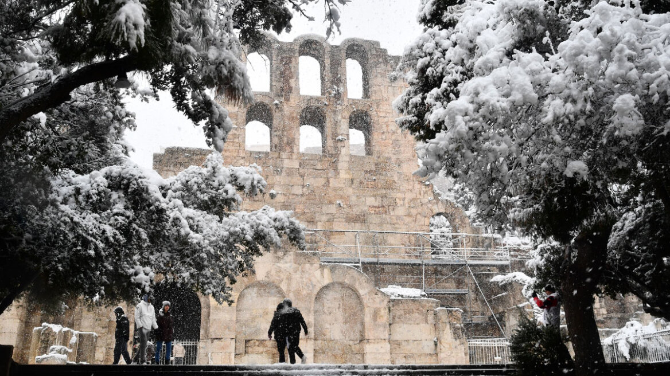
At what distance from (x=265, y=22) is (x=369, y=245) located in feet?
43.3

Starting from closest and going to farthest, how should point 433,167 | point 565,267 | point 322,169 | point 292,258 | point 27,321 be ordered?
point 433,167 < point 565,267 < point 27,321 < point 292,258 < point 322,169

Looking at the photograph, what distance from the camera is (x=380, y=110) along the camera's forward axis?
23.4 metres

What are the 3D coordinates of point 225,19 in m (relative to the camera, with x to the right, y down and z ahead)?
(-1.36, -2.11, 7.32)

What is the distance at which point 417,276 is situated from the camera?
770 inches

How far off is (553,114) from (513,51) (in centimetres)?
203

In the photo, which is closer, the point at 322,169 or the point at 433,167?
the point at 433,167

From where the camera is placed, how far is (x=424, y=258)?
21.2 metres

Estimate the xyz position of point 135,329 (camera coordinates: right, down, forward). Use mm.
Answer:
(-5056, 3576, 14852)

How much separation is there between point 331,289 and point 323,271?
2.05ft

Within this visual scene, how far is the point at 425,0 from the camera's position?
35.6ft

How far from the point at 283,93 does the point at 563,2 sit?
15588 mm

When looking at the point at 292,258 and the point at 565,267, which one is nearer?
the point at 565,267

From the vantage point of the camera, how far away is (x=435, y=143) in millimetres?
7457

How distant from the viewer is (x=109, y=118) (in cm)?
1113

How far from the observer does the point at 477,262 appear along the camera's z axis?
66.0 feet

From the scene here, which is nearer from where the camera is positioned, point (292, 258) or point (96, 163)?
point (96, 163)

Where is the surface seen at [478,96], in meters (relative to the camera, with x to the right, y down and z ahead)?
(1.71, -1.09, 6.98)

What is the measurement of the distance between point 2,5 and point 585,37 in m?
7.20

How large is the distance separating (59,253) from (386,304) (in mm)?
9244

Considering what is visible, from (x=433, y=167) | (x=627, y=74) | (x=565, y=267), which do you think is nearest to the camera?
(x=627, y=74)

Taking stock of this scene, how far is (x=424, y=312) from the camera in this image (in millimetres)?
15477

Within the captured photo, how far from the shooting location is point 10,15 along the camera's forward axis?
7625mm
